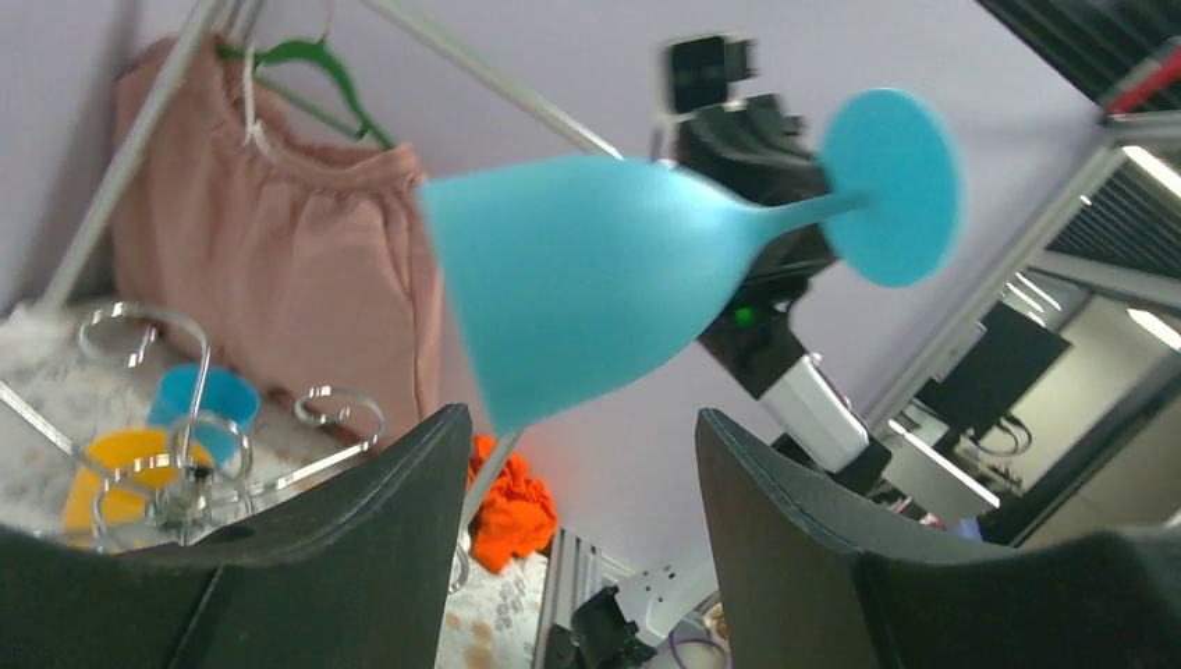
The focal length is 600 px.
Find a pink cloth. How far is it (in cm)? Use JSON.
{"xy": [276, 244], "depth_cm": 66.8}
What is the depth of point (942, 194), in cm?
20.1
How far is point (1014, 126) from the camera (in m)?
0.82
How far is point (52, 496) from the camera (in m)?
0.56
